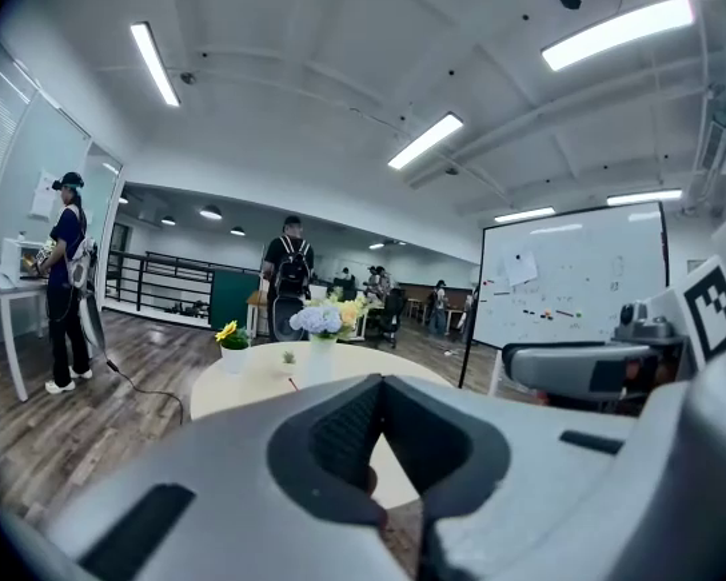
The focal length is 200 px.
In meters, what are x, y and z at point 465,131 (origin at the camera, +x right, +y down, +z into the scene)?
(1.462, -2.335, 2.200)

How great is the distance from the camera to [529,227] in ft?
3.316

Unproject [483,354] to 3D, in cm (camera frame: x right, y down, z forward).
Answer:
(233.7, 130.4, 346.6)

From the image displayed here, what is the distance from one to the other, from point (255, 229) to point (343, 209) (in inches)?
86.25

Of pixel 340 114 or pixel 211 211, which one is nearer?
pixel 340 114

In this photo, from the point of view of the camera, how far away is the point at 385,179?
3.563 m

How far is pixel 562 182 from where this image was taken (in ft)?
7.440

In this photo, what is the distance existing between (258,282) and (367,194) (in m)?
2.432

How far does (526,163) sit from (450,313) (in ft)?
12.357

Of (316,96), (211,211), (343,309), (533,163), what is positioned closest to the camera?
(343,309)

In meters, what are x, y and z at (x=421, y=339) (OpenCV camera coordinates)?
(1.249, 1.094, 4.218)

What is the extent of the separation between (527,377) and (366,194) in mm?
3851

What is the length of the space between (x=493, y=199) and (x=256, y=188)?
4571 millimetres

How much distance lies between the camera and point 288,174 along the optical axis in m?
2.900

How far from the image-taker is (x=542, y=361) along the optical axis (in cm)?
10.0

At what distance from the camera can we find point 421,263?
16.677 feet

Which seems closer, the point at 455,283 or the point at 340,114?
the point at 340,114

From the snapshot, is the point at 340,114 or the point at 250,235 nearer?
the point at 340,114

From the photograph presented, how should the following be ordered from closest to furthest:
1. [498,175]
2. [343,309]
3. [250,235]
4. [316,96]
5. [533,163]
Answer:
[343,309]
[316,96]
[533,163]
[498,175]
[250,235]

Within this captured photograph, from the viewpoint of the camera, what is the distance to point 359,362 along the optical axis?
97.3 centimetres

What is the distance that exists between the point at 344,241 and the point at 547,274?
4424mm

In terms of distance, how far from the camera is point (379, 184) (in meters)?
3.543

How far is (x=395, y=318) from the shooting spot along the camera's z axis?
11.490 ft
